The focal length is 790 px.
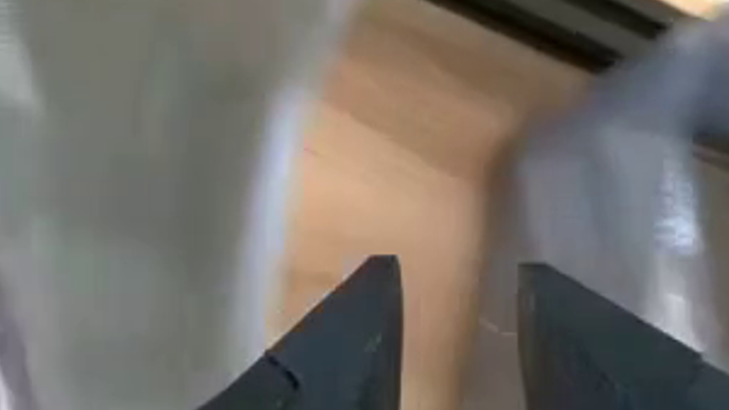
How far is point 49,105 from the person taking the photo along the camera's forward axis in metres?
0.18

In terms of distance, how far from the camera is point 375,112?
194mm

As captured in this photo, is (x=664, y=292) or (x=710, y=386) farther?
(x=664, y=292)

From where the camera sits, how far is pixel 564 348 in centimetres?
8.4

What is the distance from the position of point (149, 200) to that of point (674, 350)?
13.2 centimetres

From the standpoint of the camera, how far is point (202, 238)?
0.18 meters

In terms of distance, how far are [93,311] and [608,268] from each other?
11.8 centimetres

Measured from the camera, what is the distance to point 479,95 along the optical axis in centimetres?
20.2

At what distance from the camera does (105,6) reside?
0.18 m

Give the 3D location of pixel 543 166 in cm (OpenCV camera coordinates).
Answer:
(4.5, -1.0, 19.4)

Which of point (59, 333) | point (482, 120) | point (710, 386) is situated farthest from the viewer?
point (482, 120)

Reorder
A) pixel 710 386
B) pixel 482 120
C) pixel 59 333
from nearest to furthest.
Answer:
pixel 710 386, pixel 59 333, pixel 482 120

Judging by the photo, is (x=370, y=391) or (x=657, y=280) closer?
(x=370, y=391)

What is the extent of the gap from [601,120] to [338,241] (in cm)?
6.8

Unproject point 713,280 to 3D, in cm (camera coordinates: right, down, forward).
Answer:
(9.8, 2.1, 21.9)

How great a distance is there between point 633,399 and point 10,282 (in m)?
0.14

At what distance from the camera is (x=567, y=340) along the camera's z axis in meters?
0.08

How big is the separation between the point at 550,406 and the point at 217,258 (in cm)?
10.8

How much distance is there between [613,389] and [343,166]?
12.5 centimetres

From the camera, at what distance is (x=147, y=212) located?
0.595 feet

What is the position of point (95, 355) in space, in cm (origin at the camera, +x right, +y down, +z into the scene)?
(-5.9, 3.3, 17.7)

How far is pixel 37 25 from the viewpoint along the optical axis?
175mm

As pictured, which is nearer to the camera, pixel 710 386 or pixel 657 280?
pixel 710 386
